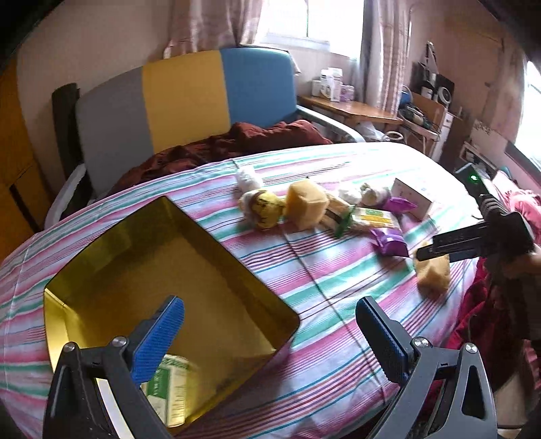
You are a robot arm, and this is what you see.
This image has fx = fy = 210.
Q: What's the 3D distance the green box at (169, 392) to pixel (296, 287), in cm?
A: Around 18.4 centimeters
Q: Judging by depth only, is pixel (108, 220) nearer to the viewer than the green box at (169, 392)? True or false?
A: False
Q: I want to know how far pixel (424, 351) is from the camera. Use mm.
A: Around 55 millimeters
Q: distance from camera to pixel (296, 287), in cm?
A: Around 24.6 centimeters
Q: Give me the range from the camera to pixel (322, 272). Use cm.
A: Around 26.2 centimeters
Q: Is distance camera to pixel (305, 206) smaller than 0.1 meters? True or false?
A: False
